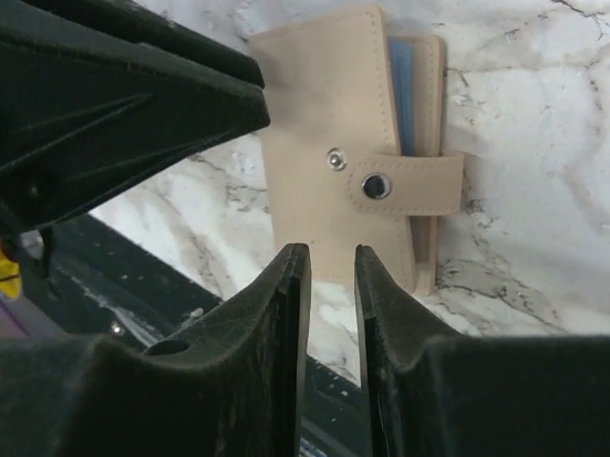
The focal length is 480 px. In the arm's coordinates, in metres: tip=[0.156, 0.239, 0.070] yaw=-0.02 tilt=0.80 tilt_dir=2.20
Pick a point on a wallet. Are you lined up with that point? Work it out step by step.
Wallet: pixel (357, 194)
Going straight down, the gripper lands at: (384, 224)
Offset right in the image ≈ -0.005 m
Offset up in the image ≈ 0.013 m
Image right, in the arm's axes = (cos(yaw), sin(yaw)) = (cos(-0.02), sin(-0.02)) = (1.000, -0.020)
Image up, in the arm's axes = (-sin(yaw), cos(yaw)) = (0.020, 1.000)
Move = offset right × image right + offset up × image up = -0.005 × (1.000, -0.020) + 0.013 × (0.020, 1.000) = (-0.005, 0.013) m
New position = tip + move = (0.156, 0.239) + (-0.005, 0.013) = (0.151, 0.252) m
Length of the move = √((-0.005)² + 0.013²) = 0.014 m
Lined up (within 0.02 m)? 0.014 < 0.02, so yes
